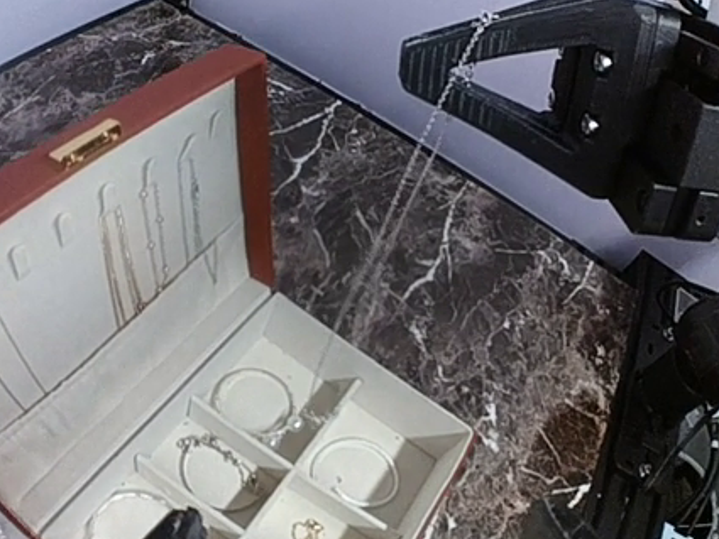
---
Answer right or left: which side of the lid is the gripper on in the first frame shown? right
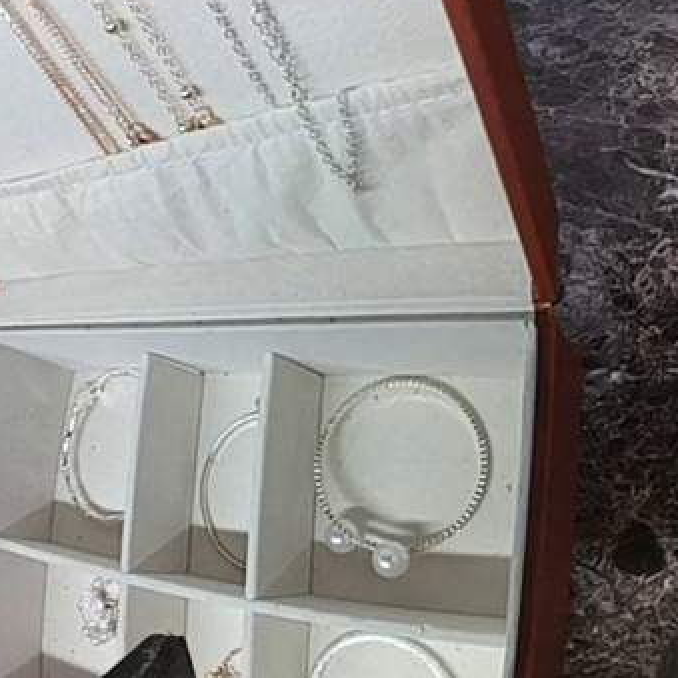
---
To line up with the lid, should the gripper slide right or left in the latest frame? left
